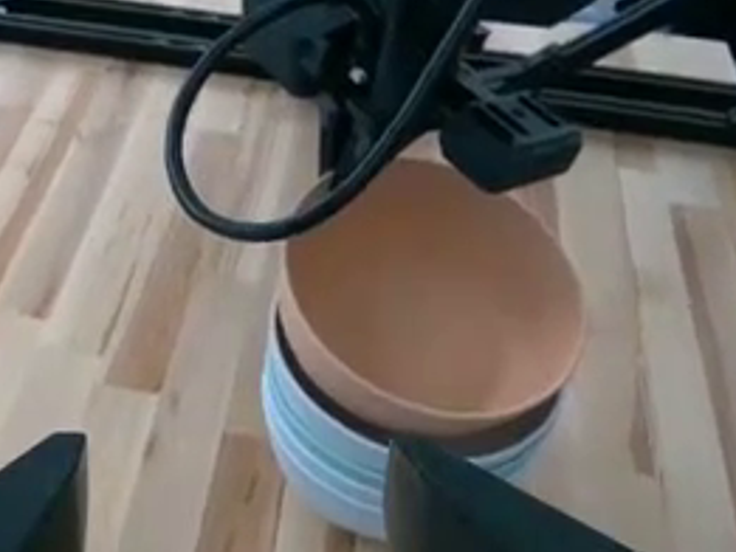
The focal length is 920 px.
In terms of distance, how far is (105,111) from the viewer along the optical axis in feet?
2.562

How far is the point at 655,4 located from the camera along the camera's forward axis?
2.631 ft

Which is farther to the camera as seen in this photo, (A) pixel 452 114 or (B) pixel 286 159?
(B) pixel 286 159

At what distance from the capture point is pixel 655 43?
98.1 centimetres

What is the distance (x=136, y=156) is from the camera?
743 millimetres

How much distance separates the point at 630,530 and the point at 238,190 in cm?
37.4

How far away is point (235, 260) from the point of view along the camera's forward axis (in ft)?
2.218

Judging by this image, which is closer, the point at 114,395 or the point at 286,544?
the point at 286,544

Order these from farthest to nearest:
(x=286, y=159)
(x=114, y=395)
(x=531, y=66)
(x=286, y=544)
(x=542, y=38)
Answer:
(x=542, y=38)
(x=531, y=66)
(x=286, y=159)
(x=114, y=395)
(x=286, y=544)

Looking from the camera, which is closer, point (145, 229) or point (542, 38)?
point (145, 229)

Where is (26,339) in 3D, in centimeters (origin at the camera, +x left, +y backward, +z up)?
(22.8, -58.5, -4.2)

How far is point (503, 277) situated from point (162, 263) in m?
0.284

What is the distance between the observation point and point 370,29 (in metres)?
0.409

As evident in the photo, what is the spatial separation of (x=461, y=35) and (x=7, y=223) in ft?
1.403

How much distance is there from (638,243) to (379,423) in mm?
420

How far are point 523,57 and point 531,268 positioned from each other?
18.63 inches

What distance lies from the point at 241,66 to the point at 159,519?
19.28 inches

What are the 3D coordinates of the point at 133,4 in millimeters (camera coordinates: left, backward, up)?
(231, -889, 270)

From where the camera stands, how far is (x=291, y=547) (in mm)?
515

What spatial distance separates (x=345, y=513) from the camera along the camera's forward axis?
1.545ft

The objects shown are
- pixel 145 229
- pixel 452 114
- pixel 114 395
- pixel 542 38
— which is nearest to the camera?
pixel 452 114

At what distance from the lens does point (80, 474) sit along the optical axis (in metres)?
0.093

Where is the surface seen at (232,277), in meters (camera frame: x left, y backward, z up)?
(0.099, -0.663, -0.001)
